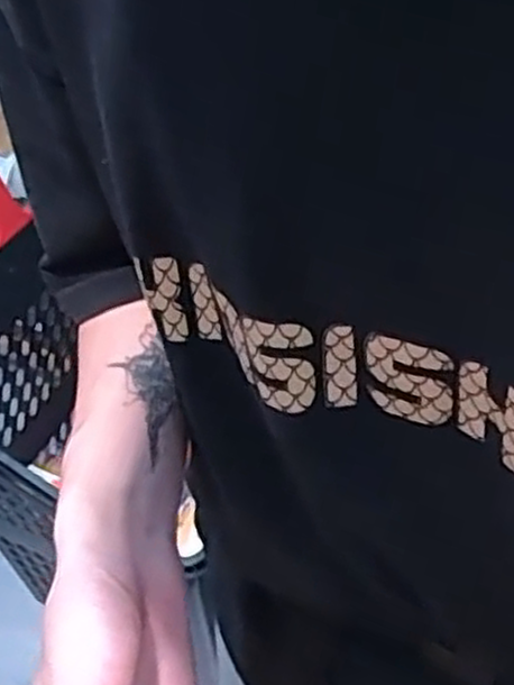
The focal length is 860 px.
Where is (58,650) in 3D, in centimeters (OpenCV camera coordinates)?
(-6.8, 10.6, 29.9)

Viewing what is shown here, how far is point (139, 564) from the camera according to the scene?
0.334 metres

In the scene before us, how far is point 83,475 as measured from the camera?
35.5 cm

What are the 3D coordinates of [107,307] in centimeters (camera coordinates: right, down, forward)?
(-7.4, -1.7, 41.8)

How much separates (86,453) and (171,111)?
16.3 cm

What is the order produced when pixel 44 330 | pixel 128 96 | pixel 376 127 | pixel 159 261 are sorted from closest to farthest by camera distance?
pixel 376 127, pixel 128 96, pixel 159 261, pixel 44 330

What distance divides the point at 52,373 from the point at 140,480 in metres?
0.924

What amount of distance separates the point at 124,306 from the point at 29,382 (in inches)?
33.04

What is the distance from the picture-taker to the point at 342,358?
0.938 ft

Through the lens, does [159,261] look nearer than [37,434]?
Yes

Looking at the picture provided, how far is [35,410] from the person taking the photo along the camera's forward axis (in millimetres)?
1233

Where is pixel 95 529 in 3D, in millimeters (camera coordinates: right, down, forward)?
(-62, 72, 331)

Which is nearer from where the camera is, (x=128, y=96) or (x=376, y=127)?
(x=376, y=127)

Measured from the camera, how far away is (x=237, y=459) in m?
0.358

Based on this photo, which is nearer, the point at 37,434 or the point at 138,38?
the point at 138,38

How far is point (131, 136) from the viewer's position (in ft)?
0.950

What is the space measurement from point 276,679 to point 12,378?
0.784 m

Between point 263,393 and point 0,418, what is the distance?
94.5 cm

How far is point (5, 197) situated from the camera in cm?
110.4

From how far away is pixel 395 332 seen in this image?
0.872 ft

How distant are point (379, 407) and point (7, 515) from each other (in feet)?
3.014

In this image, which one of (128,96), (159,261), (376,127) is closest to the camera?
(376,127)

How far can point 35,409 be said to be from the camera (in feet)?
4.046
